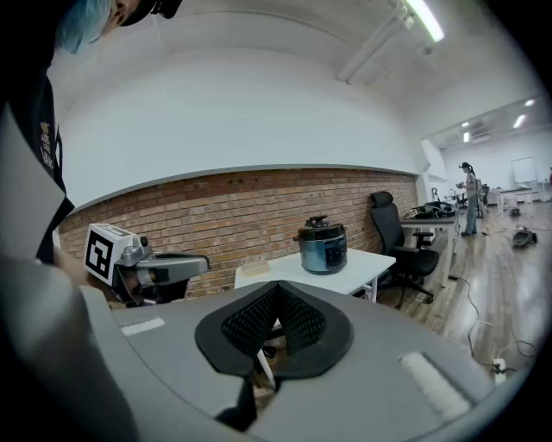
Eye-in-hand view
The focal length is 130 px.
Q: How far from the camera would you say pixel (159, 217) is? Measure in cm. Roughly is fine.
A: 75 centimeters
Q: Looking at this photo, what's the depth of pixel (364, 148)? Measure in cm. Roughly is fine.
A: 113 centimeters
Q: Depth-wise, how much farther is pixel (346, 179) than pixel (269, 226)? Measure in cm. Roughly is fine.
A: 23 centimeters
